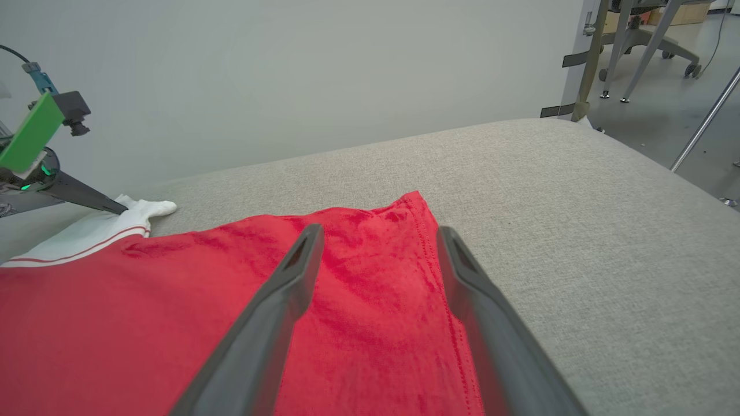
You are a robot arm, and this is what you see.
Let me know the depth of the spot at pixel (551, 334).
15.6 centimeters
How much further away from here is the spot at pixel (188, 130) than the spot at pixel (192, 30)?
10.6 centimeters
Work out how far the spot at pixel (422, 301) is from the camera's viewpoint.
17.9 centimeters
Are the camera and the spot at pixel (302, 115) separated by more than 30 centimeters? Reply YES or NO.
YES
